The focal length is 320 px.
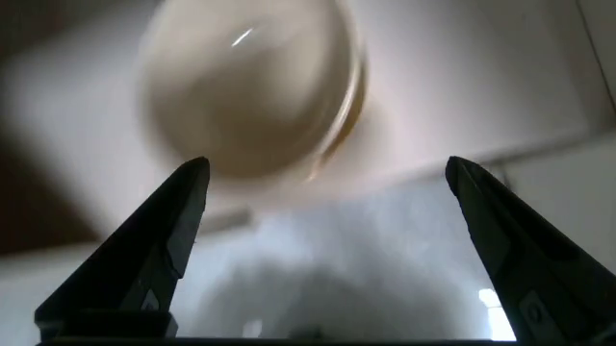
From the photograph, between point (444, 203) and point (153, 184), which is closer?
point (153, 184)

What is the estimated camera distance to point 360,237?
63.5 centimetres

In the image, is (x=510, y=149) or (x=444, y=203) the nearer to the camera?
(x=510, y=149)

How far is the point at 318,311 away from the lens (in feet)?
2.136

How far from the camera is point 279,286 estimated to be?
679 millimetres

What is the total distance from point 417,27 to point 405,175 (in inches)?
4.36

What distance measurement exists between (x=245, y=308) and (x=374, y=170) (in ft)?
1.925

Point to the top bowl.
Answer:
(249,86)

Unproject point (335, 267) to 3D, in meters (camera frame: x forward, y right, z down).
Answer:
(0.647, 0.059, 0.198)

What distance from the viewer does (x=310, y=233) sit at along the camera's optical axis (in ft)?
2.185

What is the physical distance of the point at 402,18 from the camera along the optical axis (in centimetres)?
23.6

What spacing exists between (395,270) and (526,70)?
481mm

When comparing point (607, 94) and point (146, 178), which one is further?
point (146, 178)

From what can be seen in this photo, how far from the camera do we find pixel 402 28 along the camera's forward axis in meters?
0.235

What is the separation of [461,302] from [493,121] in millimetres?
478

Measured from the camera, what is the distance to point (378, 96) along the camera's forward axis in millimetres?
237

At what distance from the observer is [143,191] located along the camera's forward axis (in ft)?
0.959

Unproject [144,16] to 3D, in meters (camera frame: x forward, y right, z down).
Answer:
(0.302, -0.157, -0.150)
